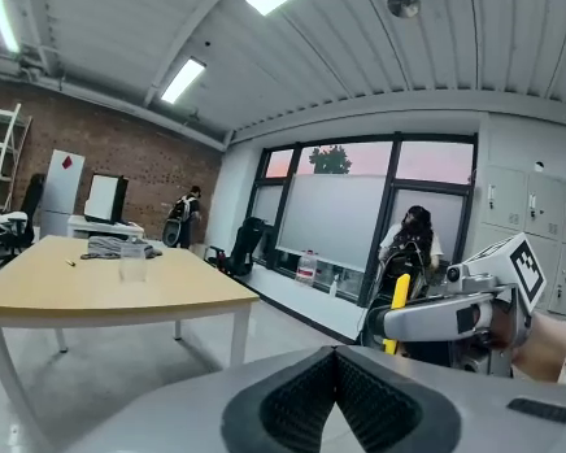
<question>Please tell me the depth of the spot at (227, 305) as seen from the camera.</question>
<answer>2.5 feet</answer>
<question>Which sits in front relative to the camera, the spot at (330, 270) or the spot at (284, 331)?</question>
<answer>the spot at (284, 331)</answer>
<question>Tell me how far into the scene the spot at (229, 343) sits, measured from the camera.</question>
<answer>5.3 feet</answer>
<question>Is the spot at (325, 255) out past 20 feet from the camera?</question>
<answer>no</answer>
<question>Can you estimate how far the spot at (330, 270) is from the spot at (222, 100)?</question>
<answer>10.7 feet</answer>
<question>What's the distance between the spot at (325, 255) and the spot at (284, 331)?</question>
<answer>3.8 feet</answer>
